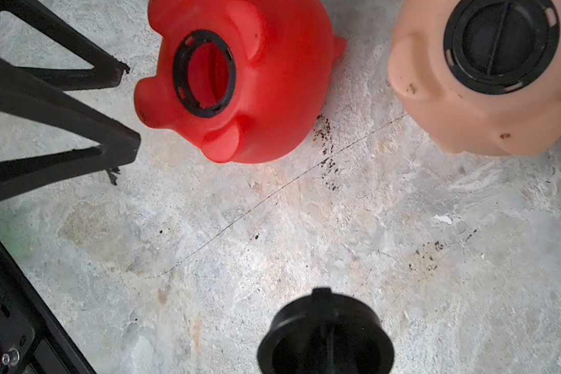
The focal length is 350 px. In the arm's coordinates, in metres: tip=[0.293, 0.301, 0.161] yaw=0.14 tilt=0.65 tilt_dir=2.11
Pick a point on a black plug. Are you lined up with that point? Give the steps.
Black plug: at (288, 320)
Going straight down, the gripper lands at: (384, 261)
Offset right in the image ≈ -0.006 m
Offset up in the image ≈ 0.010 m (as if seen from straight overhead; perspective puts the point's pixel below the landing spot)
Image right, in the arm's axes = (cos(yaw), sin(yaw)) = (cos(0.14), sin(0.14)) = (0.990, 0.140)
Image up, in the arm's axes = (-sin(yaw), cos(yaw)) = (-0.140, 0.990)
Move = offset right × image right + offset up × image up = -0.006 × (0.990, 0.140) + 0.010 × (-0.140, 0.990) = (-0.007, 0.009) m
New position = tip + move = (0.293, 0.301) + (-0.007, 0.009) = (0.286, 0.310) m
Length of the move = √((-0.007)² + 0.009²) = 0.011 m
Lined up (within 0.02 m)? 0.011 < 0.02, so yes
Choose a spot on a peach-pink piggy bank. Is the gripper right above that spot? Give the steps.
Peach-pink piggy bank: at (512, 51)
Going straight down, the gripper lands at: (384, 261)
Offset right in the image ≈ 0.064 m
Offset up in the image ≈ 0.097 m
Image right, in the arm's axes = (cos(yaw), sin(yaw)) = (cos(0.14), sin(0.14)) = (0.990, 0.140)
Image up, in the arm's axes = (-sin(yaw), cos(yaw)) = (-0.140, 0.990)
Move = offset right × image right + offset up × image up = 0.064 × (0.990, 0.140) + 0.097 × (-0.140, 0.990) = (0.050, 0.105) m
New position = tip + move = (0.293, 0.301) + (0.050, 0.105) = (0.343, 0.406) m
Length of the move = √(0.050² + 0.105²) = 0.116 m
Lined up (within 0.02 m)? 0.116 ≥ 0.02, so no
